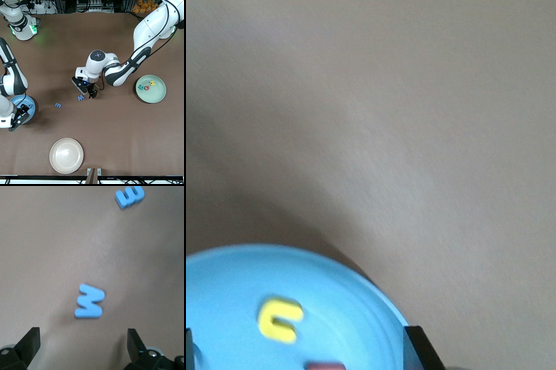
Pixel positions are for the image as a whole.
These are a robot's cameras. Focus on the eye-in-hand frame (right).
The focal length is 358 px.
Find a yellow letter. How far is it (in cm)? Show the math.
Pixel: (267, 319)
Endpoints: (273, 339), (285, 299)
Size in pixels = √((285 - 273)² + (339 - 299)²) = 42 px
Physical size ≈ 2.5 cm
Depth = focal length · physical size / size in pixels = 358 · 2.5 / 42 = 21.3 cm
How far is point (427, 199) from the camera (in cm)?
21.7
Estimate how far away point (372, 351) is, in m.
0.221
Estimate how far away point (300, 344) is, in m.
0.220
